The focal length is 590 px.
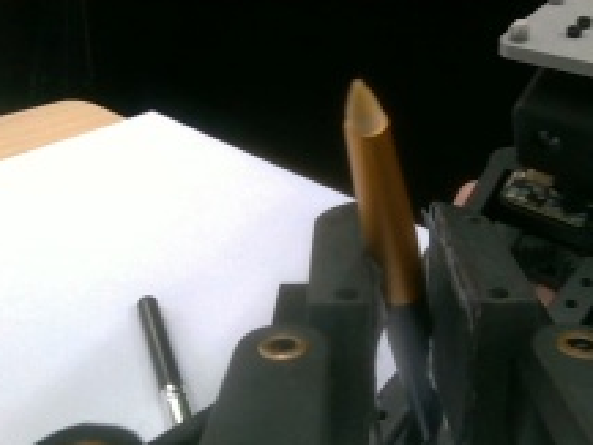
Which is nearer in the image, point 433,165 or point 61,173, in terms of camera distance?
point 61,173

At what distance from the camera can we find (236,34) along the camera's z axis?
118.3 cm

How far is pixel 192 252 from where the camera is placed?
41.8cm

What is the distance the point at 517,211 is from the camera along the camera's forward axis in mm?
193

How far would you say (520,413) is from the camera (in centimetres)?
7.2

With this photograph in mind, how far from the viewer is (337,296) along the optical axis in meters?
0.077

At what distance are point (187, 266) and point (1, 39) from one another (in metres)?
1.138

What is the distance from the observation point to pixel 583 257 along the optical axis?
18.0 centimetres

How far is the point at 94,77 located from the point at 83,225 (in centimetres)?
117.1

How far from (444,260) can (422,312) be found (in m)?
0.011

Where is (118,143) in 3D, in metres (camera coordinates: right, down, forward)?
(-0.156, -0.070, 0.535)

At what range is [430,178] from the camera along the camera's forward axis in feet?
3.537

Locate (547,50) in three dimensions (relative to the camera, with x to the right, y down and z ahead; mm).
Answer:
(70, -48, 159)

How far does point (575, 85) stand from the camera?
171mm

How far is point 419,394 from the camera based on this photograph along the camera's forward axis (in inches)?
5.01

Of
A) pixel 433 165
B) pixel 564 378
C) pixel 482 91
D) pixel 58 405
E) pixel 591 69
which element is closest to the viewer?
pixel 564 378

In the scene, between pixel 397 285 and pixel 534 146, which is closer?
pixel 397 285

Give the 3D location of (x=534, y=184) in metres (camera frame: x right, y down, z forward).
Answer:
(0.082, -0.013, 0.197)

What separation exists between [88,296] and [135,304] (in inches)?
1.06

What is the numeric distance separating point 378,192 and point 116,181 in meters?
0.423

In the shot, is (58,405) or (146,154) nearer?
(58,405)

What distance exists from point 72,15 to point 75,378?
1271 mm

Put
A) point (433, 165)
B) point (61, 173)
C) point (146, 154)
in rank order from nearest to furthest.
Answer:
point (61, 173) → point (146, 154) → point (433, 165)
